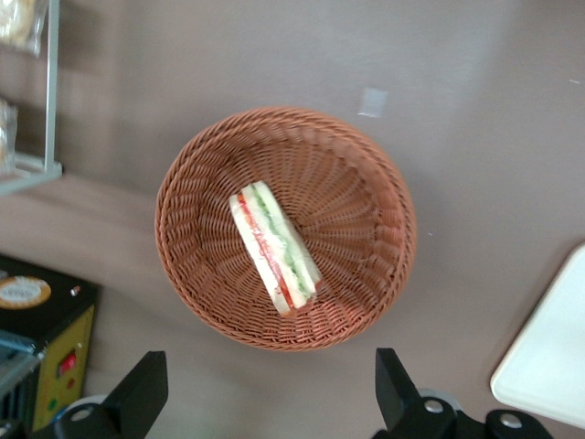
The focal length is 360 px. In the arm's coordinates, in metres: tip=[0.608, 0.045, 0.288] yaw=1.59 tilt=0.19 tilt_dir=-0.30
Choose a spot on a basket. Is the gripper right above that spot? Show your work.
Basket: at (186, 174)
Spot straight below the gripper: (297, 188)
Offset right in the image ~ -0.122 m
Offset up in the image ~ 0.024 m
Image right, in the arm's axes = (cos(yaw), sin(yaw)) = (cos(1.59), sin(1.59)) = (-0.019, 1.000)
Image up, in the arm's axes = (-sin(yaw), cos(yaw)) = (-1.000, -0.019)
Move = offset right * image right + offset up * image up = -0.122 * (-0.019, 1.000) + 0.024 * (-1.000, -0.019) = (-0.022, -0.122) m
New position = tip + move = (0.608, 0.045) + (-0.022, -0.122) = (0.586, -0.077) m
Length of the move = sqrt((-0.022)**2 + (-0.122)**2) = 0.124 m
Lined up (within 0.02 m)? 0.124 >= 0.02, so no
